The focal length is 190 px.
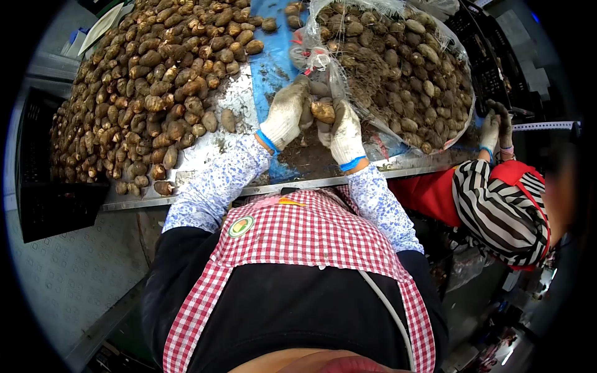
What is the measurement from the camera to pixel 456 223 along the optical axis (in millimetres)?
462

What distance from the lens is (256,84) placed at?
46.1 cm

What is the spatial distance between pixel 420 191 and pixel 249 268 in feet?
2.253

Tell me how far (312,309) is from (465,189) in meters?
0.507

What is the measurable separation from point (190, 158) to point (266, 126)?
0.933ft

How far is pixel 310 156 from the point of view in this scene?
472 millimetres

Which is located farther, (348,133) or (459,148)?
(459,148)

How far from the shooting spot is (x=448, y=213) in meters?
0.489

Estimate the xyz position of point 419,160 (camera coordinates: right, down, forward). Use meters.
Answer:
(0.384, -0.075, 0.501)

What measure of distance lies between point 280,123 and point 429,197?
583 millimetres

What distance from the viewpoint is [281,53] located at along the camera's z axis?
1.483 ft

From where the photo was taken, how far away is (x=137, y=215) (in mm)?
1237

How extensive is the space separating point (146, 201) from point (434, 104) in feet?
2.897

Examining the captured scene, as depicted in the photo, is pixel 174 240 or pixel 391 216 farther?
pixel 391 216

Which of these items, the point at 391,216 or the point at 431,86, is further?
the point at 431,86

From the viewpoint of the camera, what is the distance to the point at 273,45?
455 millimetres

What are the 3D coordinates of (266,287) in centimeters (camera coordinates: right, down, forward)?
(-2.7, 9.4, 15.6)

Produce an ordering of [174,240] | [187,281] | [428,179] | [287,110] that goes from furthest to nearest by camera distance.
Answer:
[428,179]
[287,110]
[174,240]
[187,281]

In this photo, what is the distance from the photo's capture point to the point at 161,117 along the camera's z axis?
1.294 ft

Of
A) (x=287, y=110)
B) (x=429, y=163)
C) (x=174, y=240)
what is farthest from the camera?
(x=429, y=163)

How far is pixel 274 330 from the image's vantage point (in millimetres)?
121

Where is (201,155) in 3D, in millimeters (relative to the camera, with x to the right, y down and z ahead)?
(-252, -80, 468)

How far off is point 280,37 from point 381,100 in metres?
0.353
